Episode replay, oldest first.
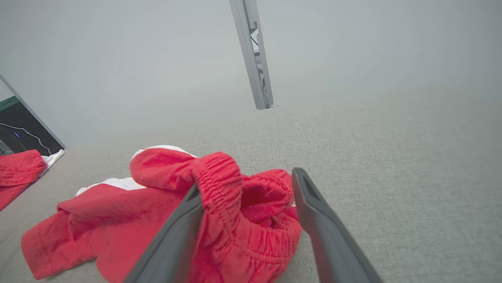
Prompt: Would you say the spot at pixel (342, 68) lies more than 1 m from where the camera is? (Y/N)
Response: N

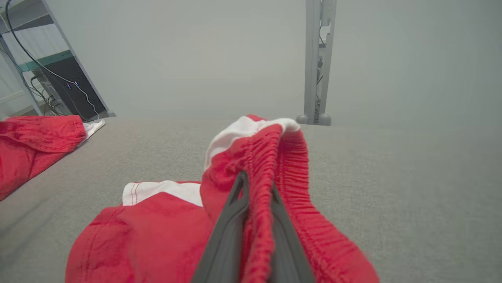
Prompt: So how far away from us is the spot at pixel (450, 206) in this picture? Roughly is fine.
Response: The spot at pixel (450, 206) sits about 0.19 m away.

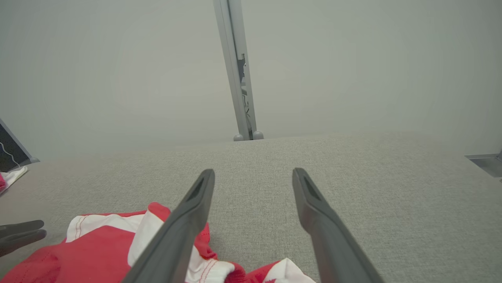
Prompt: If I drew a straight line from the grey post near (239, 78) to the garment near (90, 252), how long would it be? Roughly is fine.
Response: Roughly 0.57 m in a straight line.

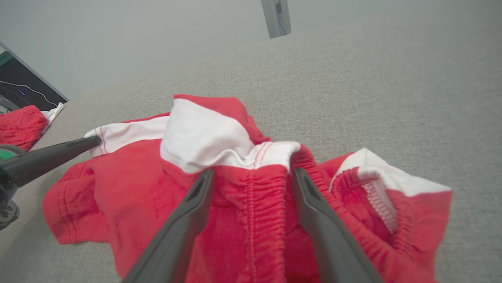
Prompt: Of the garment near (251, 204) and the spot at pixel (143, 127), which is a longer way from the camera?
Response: That's the spot at pixel (143, 127).

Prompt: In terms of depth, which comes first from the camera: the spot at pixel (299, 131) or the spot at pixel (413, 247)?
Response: The spot at pixel (413, 247) is nearer.

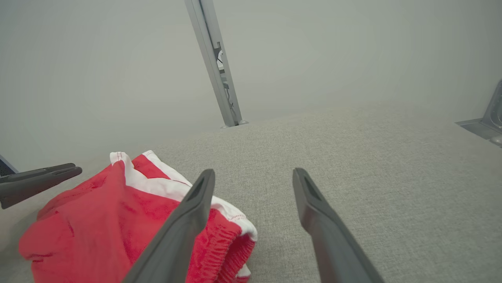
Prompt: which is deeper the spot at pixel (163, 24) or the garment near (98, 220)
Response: My answer is the spot at pixel (163, 24).

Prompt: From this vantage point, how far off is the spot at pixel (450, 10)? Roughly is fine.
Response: 0.51 m.

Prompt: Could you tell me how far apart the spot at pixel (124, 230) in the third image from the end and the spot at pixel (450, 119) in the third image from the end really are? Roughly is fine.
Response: Estimated: 0.94 m.

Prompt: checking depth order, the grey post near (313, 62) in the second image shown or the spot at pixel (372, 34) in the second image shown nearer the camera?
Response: The spot at pixel (372, 34) in the second image shown is in front.

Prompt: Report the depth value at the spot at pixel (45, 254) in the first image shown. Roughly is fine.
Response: It's 0.18 m away.

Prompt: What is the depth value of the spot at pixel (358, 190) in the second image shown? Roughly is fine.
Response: Close to 0.22 m.

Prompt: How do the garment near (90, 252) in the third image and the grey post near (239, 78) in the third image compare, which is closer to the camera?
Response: The garment is closest.

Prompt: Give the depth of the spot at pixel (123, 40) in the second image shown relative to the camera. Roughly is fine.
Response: The spot at pixel (123, 40) in the second image shown sits about 0.70 m away.

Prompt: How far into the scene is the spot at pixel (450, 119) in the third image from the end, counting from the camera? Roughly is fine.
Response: That's 0.63 m.

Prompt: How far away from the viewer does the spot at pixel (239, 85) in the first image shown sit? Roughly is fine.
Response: Roughly 0.67 m.

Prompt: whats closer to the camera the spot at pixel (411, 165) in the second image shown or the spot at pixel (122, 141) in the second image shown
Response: The spot at pixel (411, 165) in the second image shown is closer to the camera.

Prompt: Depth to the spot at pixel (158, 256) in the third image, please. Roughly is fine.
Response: 0.06 m or so.

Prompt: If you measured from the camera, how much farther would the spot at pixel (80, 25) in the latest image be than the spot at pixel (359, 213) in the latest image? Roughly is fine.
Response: Roughly 0.35 m farther from the camera.

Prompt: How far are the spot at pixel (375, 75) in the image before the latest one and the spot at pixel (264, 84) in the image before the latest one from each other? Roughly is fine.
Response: About 0.11 m, straight-line.

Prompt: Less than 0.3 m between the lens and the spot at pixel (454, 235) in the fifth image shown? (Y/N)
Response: Y

